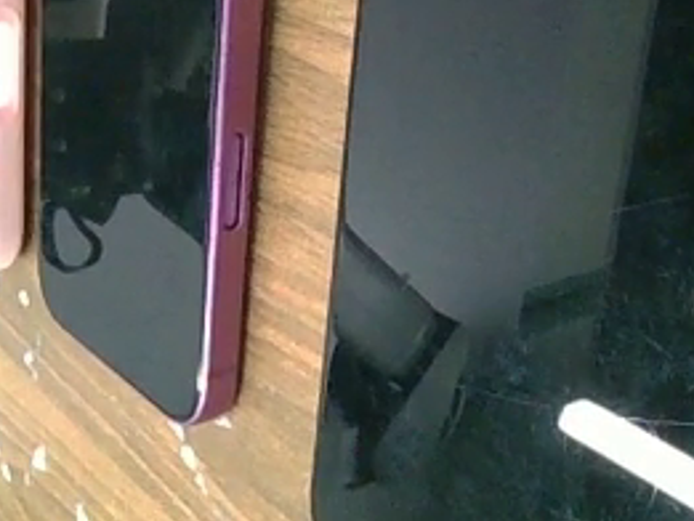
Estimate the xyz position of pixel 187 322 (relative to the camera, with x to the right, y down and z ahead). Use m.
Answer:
(-0.029, 0.011, 0.191)

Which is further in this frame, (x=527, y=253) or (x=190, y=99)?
(x=190, y=99)

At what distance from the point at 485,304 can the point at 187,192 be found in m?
0.070

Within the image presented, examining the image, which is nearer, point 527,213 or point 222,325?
point 527,213

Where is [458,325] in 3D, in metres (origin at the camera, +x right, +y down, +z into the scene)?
(0.015, 0.009, 0.139)

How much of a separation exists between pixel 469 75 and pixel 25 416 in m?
0.187

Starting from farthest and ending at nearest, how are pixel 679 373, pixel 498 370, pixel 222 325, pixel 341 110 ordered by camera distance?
pixel 222 325
pixel 341 110
pixel 498 370
pixel 679 373

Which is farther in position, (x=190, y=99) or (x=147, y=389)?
(x=147, y=389)

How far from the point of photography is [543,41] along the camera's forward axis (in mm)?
120

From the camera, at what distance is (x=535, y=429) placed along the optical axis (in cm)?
13.1

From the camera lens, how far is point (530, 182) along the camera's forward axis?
0.411 feet

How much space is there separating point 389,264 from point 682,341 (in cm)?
4.7

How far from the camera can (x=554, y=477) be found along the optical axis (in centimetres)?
13.0

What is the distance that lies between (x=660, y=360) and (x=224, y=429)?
4.23 inches

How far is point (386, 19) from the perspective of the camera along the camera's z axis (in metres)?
0.140

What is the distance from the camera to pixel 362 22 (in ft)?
0.470

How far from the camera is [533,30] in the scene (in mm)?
121

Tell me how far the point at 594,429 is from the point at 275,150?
0.078 metres

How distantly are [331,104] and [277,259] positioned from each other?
0.031m

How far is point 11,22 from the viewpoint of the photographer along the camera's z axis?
0.765 ft

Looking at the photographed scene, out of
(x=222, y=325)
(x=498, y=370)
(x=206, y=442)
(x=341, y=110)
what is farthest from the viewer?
(x=206, y=442)

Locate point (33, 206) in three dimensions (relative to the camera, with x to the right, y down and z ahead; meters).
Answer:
(-0.075, -0.013, 0.252)

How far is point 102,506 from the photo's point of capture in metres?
0.249
